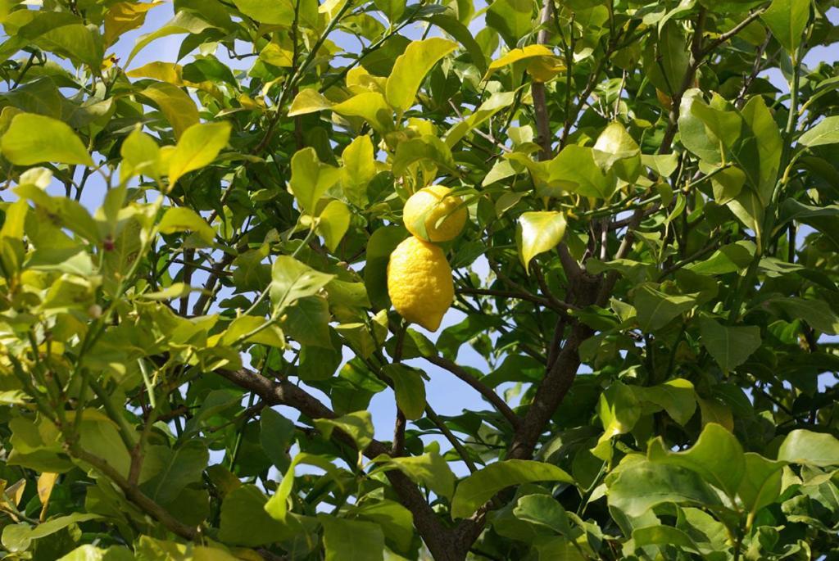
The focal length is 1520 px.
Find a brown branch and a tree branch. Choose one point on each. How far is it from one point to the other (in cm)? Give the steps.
Brown branch: pixel (549, 394), depth ≈ 148.2 cm
Tree branch: pixel (478, 387), depth ≈ 149.8 cm
Difference across the image ≈ 6.9 cm
Depth difference = 149.8 - 148.2 = 1.6 cm
Straight-line distance = sqrt(difference across the image^2 + depth difference^2) = sqrt(6.9^2 + 1.6^2) = 7.1 cm
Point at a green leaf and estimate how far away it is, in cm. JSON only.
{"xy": [501, 481], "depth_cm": 122.7}
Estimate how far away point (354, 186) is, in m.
1.297
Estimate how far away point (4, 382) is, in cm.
114.6
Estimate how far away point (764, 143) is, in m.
1.248
